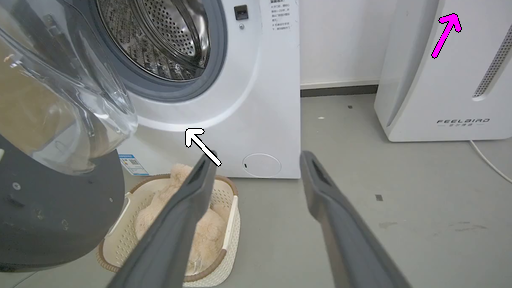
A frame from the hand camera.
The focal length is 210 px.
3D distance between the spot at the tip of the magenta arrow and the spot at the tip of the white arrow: 65.5 centimeters
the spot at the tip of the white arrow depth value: 55.2 centimeters
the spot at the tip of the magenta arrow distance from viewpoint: 41.8 centimeters
